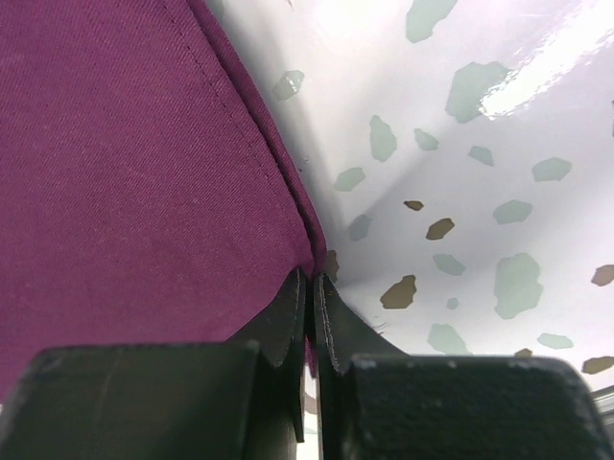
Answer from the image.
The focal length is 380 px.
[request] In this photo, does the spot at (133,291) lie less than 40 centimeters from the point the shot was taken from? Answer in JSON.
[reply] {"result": true}
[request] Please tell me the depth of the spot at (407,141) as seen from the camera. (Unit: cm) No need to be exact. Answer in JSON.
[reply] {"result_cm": 12}
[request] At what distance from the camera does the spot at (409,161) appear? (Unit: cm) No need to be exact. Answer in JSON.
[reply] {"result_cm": 12}
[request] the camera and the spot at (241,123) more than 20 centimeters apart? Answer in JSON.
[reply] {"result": false}
